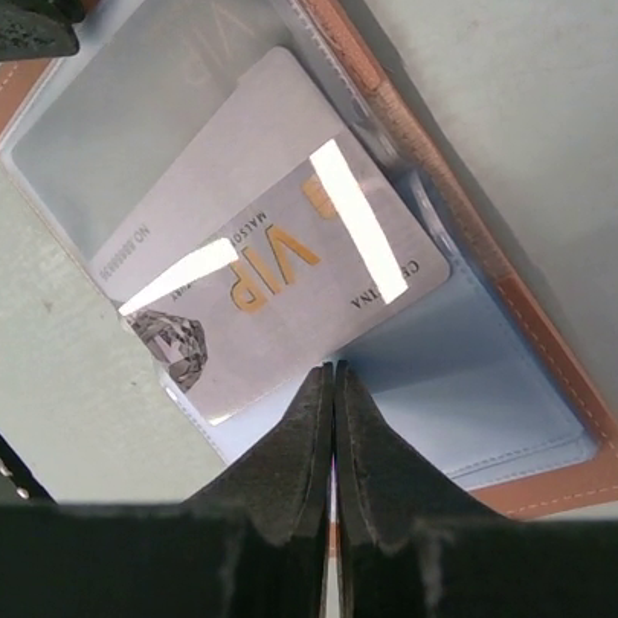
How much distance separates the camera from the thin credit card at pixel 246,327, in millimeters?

155mm.

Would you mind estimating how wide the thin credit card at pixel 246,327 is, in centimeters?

3.7cm.

